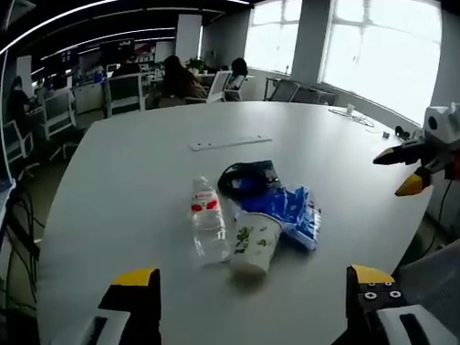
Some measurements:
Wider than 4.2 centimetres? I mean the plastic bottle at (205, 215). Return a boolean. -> True
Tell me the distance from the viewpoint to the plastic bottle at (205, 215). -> Around 0.289 metres.
